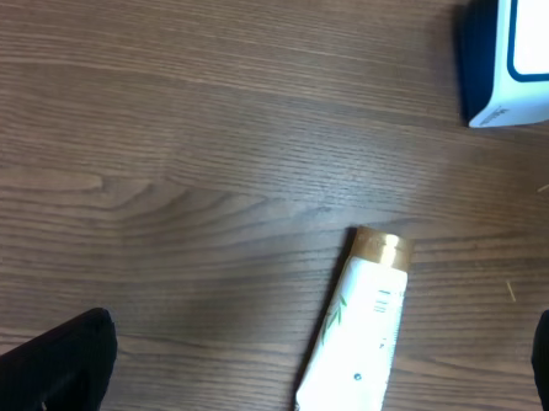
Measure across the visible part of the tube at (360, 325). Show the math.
Physical span ~ 5.9 cm
Opposite edges: (325, 317), (397, 334)
Span in pixels = sqrt((397 - 325)**2 + (334 - 317)**2) = 74 px
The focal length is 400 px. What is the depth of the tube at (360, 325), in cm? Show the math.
Distance from the camera = focal length * physical span / span in pixels = 400 * 5.9 / 74 = 31.9 cm
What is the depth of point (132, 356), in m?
0.313
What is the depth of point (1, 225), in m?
0.307
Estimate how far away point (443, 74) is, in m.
0.376
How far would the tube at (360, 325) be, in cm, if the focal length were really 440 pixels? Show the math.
Distance from the camera = focal length * physical span / span in pixels = 440 * 5.9 / 74 = 35.1 cm
